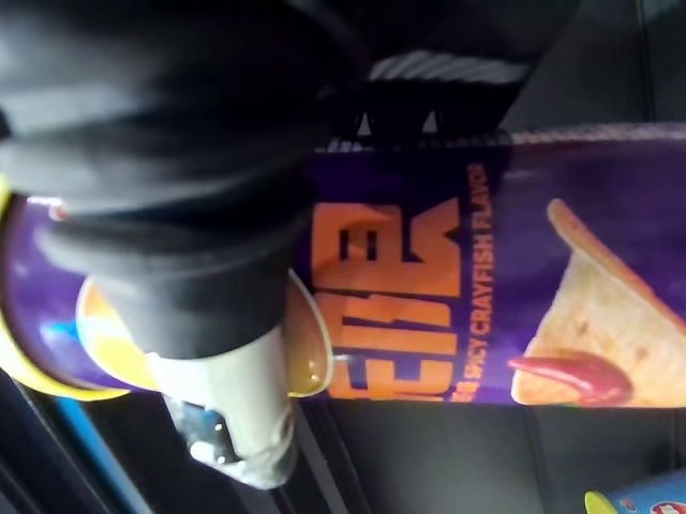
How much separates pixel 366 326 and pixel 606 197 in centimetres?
6.0

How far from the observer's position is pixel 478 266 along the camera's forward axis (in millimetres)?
72

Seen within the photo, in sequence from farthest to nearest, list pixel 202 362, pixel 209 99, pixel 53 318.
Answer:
pixel 53 318 → pixel 202 362 → pixel 209 99

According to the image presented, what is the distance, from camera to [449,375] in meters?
0.079

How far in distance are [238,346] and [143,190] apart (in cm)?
3.2

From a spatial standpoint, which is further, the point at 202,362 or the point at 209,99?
the point at 202,362

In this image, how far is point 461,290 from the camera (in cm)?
7.3

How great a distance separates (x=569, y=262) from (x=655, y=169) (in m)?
0.028

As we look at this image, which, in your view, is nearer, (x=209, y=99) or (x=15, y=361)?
(x=209, y=99)

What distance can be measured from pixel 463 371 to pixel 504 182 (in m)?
0.045

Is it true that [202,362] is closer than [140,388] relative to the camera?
Yes

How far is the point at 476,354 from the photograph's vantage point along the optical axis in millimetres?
77

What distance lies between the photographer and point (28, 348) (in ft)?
0.285

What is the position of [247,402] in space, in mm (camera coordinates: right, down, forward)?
(-18, 28, 68)

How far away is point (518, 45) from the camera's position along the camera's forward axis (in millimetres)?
67

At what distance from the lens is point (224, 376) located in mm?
64

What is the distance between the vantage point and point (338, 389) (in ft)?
0.272

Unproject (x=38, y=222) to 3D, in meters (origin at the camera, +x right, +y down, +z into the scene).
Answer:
(-0.073, -0.012, 0.080)

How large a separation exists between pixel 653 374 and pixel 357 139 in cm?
8.9

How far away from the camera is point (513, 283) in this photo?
0.073 meters

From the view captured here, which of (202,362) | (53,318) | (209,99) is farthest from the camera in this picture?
(53,318)

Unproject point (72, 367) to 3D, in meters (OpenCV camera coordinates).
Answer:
(-0.072, 0.027, 0.089)

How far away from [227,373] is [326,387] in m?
0.028
